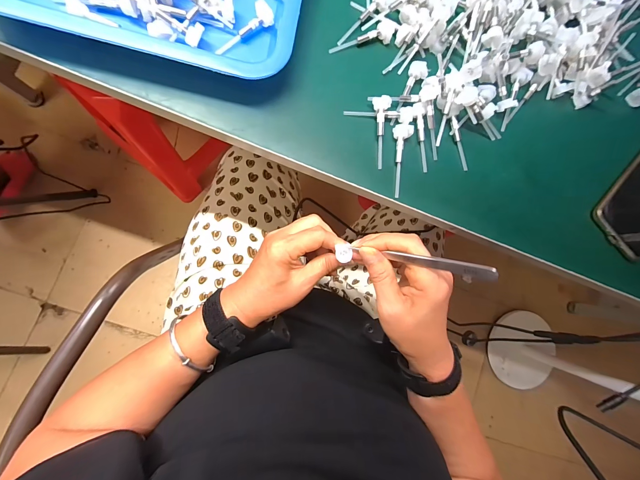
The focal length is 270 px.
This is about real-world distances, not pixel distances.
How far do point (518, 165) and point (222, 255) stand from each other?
41.5 centimetres

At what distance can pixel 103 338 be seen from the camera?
86.3 cm

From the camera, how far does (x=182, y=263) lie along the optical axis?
0.46 meters

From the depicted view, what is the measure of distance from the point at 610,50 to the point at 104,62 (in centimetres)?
51.4

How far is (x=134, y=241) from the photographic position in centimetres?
92.6

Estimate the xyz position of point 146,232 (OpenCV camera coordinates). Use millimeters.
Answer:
(-580, -24, 918)

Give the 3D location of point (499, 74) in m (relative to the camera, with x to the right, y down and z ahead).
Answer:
(0.187, -0.172, 0.286)

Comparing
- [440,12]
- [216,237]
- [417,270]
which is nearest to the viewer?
[417,270]

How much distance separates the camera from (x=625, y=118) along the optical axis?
334 mm

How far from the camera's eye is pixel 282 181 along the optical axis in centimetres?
52.5

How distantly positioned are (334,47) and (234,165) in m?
0.29

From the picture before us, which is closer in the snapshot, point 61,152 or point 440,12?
point 440,12

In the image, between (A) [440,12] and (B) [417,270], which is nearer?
(B) [417,270]

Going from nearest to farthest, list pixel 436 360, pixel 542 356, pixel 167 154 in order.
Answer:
pixel 436 360
pixel 167 154
pixel 542 356

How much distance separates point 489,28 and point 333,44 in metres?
0.17

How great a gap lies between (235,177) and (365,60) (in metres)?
0.29

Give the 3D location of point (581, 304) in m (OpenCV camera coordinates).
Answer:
(1.010, 0.248, 1.061)

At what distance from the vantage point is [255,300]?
257 mm

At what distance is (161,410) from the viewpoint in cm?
26.7

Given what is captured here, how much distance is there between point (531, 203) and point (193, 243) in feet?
1.55

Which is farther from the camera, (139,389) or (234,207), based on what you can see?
(234,207)

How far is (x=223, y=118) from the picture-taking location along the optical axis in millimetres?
248

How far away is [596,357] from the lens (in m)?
0.96
